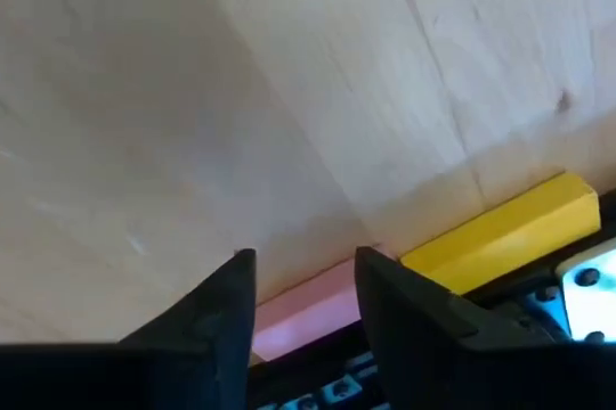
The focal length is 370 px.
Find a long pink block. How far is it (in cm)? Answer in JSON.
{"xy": [314, 308], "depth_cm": 16.8}
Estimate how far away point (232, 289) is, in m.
0.076
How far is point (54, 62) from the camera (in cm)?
11.0
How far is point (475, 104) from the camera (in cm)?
13.4
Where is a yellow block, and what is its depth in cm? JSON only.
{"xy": [550, 216], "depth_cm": 14.9}
